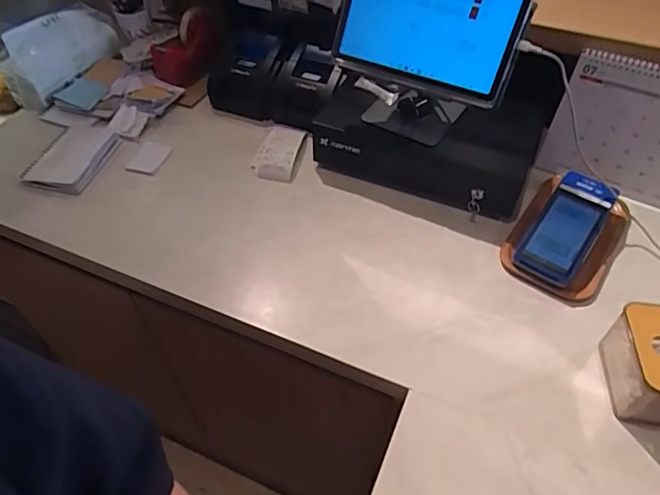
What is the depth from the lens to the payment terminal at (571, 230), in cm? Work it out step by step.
Opposite edges: (595, 180), (537, 278)
True span across the line of sight ~ 16.7 cm
Span in the image = sqrt((595 - 537)**2 + (278 - 180)**2) = 114 px
Focal length ~ 500 px
Distance from the camera = focal length * true span / span in the image = 500 * 16.7 / 114 = 73.2 cm
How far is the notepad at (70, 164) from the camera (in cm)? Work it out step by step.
Opposite edges: (45, 189), (107, 127)
True span across the line of sight ~ 15.0 cm
Span in the image = sqrt((107 - 45)**2 + (189 - 127)**2) = 88 px
Distance from the camera = focal length * true span / span in the image = 500 * 15.0 / 88 = 85.2 cm
